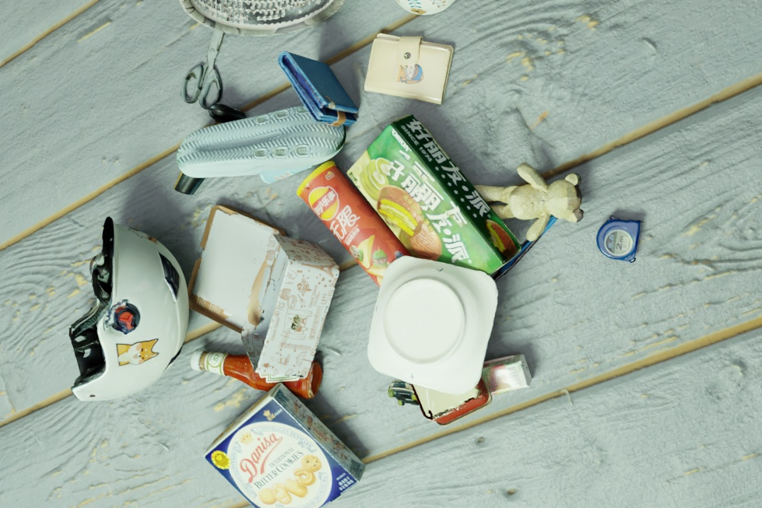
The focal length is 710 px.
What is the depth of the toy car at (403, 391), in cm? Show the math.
Edges: (387, 392), (415, 393)
Actual span ≈ 3.9 cm
Span in the image = √((415 − 387)² + (393 − 392)²) = 28 px
Depth = focal length × actual span / span in the image = 710 × 3.9 / 28 = 98.9 cm
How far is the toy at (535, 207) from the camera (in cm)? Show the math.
Edges: (496, 215), (578, 176)
Actual span ≈ 12.1 cm
Span in the image = √((578 − 496)² + (215 − 176)²) = 91 px
Depth = focal length × actual span / span in the image = 710 × 12.1 / 91 = 94.4 cm
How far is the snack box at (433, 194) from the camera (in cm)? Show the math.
Edges: (379, 136), (493, 275)
Actual span ≈ 24.5 cm
Span in the image = √((493 − 379)² + (275 − 136)²) = 180 px
Depth = focal length × actual span / span in the image = 710 × 24.5 / 180 = 96.6 cm
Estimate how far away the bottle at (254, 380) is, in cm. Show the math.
Edges: (191, 366), (322, 380)
Actual span ≈ 20.1 cm
Span in the image = √((322 − 191)² + (380 − 366)²) = 132 px
Depth = focal length × actual span / span in the image = 710 × 20.1 / 132 = 108.1 cm
